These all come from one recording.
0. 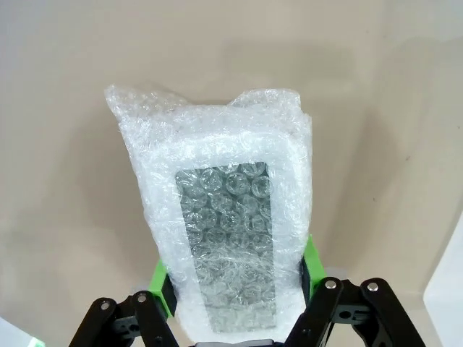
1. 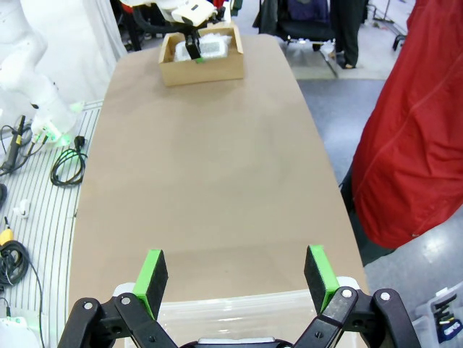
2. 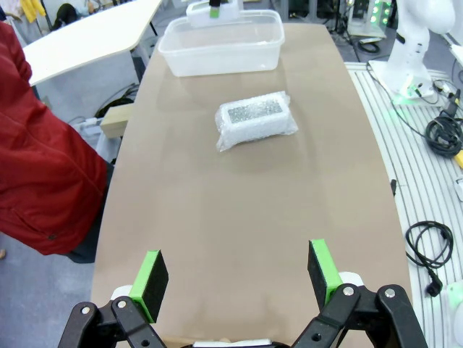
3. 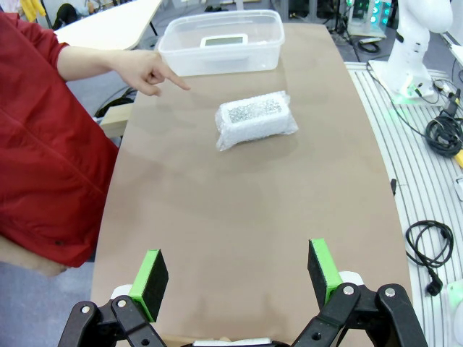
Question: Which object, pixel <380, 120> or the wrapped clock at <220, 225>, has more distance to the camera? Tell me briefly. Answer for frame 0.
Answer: Pixel <380, 120>, I'd say.

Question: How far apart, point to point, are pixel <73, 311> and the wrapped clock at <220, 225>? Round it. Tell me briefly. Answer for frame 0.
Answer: Estimated: 23 cm.

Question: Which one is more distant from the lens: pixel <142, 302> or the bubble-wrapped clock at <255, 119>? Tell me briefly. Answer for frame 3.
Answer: The bubble-wrapped clock at <255, 119>, it's more distant.

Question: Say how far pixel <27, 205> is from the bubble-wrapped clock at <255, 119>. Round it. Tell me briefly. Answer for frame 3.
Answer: The distance is about 52 cm.

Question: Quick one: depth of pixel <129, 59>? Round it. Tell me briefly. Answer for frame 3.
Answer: Estimated at 46 cm.

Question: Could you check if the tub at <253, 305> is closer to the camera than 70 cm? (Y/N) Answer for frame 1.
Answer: Y

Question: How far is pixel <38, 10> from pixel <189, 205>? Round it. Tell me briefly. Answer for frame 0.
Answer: Roughly 19 cm.

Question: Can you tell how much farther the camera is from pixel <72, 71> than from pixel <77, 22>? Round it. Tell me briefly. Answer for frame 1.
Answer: Estimated 29 cm.

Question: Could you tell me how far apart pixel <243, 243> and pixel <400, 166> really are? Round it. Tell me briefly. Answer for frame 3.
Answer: ~51 cm

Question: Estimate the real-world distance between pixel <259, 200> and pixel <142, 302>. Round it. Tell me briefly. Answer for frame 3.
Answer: About 40 cm.

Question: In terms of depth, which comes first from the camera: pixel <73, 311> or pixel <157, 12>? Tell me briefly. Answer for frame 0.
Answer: I'd say pixel <157, 12>.

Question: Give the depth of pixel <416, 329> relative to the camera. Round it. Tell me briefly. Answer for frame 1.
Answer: It's roughly 99 cm from the lens.

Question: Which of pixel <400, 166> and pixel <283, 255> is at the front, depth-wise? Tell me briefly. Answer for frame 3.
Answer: Should be pixel <283, 255>.

